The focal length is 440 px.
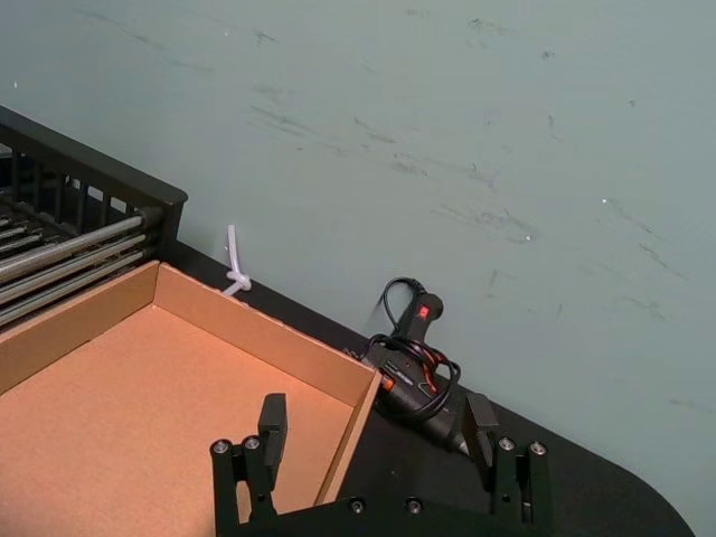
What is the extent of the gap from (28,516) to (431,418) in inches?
10.00

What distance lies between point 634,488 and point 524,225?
10.21 inches

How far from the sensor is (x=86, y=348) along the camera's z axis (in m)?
0.31

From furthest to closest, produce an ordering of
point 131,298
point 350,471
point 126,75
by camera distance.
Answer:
point 126,75 > point 131,298 > point 350,471

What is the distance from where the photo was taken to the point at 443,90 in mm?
357

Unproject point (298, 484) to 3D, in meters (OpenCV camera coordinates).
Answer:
(-0.039, 0.132, 0.275)

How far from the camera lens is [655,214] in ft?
1.14

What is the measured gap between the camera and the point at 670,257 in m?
0.35

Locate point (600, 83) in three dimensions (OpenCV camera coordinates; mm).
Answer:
(179, -143, 326)

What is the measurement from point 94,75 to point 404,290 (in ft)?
1.24

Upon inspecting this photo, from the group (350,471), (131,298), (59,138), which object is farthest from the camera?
(59,138)

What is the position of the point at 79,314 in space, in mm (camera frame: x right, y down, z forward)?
(-188, 27, 292)

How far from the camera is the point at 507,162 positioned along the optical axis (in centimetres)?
36.4

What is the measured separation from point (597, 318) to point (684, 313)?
0.07m

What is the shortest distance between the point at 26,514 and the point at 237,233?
11.62 inches

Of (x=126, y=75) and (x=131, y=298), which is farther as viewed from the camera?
(x=126, y=75)

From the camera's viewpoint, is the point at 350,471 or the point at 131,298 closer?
the point at 350,471

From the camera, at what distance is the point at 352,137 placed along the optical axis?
391mm

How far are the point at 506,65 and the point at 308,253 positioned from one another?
0.792 feet

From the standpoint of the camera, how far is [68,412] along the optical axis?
0.854 feet

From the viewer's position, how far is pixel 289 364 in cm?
35.6

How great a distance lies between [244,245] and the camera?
460 millimetres
